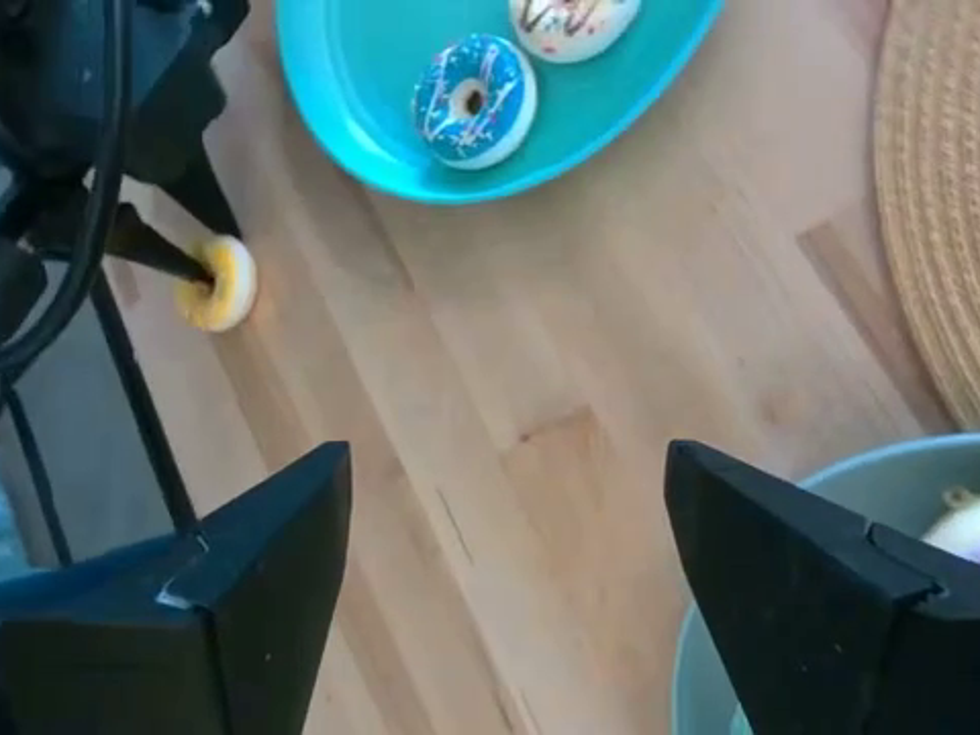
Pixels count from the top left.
Q: the donut at [474, 92], width
Report lengths in centimeters. A rough figure will do.
A: 5 centimetres.
Q: What depth does the camera see the donut at [474, 92] at (centimeters)? A rough figure will do.
A: 25 centimetres.
